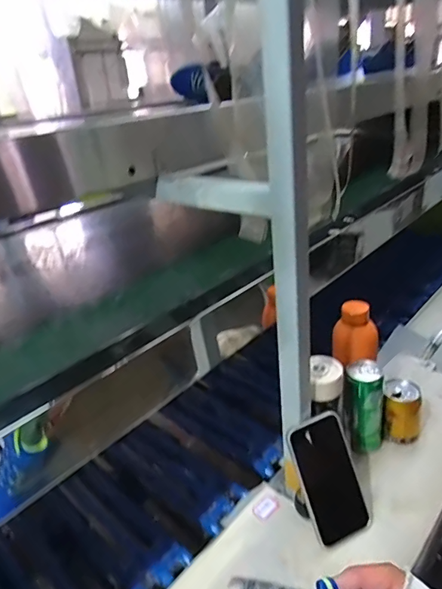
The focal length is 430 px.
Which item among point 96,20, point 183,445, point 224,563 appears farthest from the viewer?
point 96,20

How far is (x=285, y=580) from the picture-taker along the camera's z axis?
539 millimetres

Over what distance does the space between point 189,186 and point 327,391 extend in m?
0.331

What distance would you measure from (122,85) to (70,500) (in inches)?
41.37

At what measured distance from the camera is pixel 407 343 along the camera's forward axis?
99.5 cm

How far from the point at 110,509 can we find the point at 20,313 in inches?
20.36

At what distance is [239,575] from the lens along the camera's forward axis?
55.0 centimetres

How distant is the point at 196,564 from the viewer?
579mm

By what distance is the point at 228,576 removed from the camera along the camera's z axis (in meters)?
0.550

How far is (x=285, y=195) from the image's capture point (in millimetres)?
447

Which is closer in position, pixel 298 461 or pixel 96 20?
pixel 298 461

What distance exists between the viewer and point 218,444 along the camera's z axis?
836mm

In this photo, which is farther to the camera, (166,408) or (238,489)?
(166,408)

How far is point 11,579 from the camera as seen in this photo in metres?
0.657

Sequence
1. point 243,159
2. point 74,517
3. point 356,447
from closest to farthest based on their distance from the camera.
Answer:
point 243,159
point 356,447
point 74,517

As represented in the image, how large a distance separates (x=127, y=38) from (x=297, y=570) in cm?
122.0

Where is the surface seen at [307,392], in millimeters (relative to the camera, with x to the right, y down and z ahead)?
(117, 132, 586)

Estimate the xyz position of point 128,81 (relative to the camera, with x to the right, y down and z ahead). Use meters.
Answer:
(-0.265, -0.610, 1.241)

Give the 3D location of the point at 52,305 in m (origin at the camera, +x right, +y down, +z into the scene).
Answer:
(-0.421, 0.028, 1.080)

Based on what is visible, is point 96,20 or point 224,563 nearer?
point 224,563

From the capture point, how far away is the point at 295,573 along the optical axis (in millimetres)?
543

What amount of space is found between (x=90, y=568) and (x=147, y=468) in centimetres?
17.9

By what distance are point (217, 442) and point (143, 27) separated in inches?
40.44
